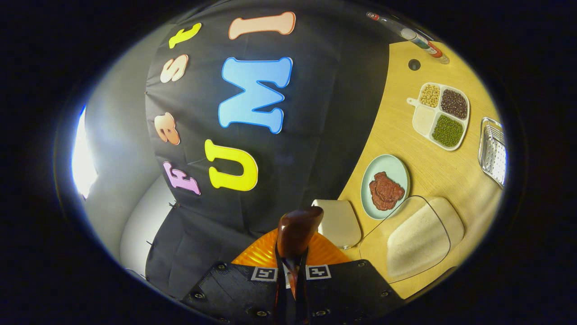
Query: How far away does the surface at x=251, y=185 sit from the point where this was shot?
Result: 703 mm
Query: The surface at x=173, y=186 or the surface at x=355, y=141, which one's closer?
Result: the surface at x=355, y=141
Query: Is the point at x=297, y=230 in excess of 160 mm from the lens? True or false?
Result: false
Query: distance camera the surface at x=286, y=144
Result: 589 mm
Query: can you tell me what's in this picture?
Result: a fisheye view from a gripper shows colorful letters on a black cloth next to a light wooden table with a plate of food, a divided tray and a few other items.
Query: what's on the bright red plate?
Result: the plate is actually pale green, with something reddish-brown on it
